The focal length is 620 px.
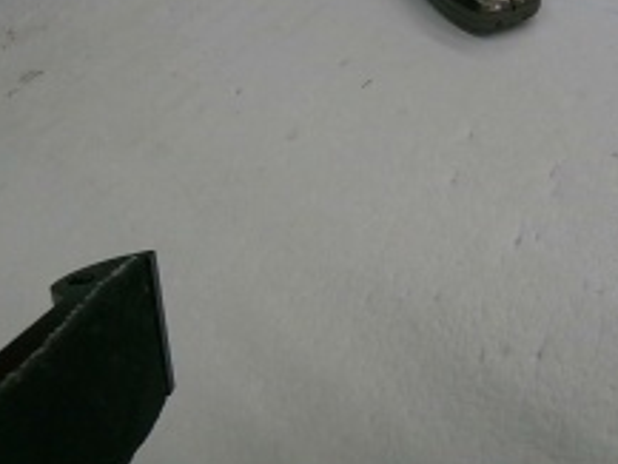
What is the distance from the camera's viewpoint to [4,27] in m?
0.270

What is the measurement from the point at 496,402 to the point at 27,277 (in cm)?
13.2

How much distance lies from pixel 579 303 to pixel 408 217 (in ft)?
0.169

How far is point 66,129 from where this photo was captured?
0.726 feet

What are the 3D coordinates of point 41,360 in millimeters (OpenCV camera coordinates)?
(-28, 14, 70)

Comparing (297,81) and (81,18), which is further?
(81,18)

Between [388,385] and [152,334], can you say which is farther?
[388,385]

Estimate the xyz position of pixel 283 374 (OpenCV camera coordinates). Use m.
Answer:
(-0.006, 0.034, 0.150)

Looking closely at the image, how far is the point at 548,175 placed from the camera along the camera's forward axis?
0.171m

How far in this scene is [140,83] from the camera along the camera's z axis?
23.0cm

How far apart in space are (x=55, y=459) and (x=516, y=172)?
142 millimetres

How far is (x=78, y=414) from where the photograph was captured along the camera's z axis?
7.6 centimetres

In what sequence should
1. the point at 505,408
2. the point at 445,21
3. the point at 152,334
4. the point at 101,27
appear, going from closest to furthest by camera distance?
the point at 152,334 < the point at 505,408 < the point at 445,21 < the point at 101,27

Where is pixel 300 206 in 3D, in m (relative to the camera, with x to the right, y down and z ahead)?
(-0.002, -0.007, 0.181)

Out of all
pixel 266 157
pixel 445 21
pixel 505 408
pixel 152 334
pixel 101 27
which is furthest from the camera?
pixel 101 27

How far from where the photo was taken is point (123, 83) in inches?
9.12

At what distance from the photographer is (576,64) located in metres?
0.197

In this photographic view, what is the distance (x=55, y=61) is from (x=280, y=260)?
13.6 cm

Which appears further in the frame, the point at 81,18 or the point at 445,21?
the point at 81,18

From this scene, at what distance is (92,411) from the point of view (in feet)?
0.259

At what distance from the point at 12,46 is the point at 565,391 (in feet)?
0.785

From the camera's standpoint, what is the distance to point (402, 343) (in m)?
0.149

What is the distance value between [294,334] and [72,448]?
8.5 cm
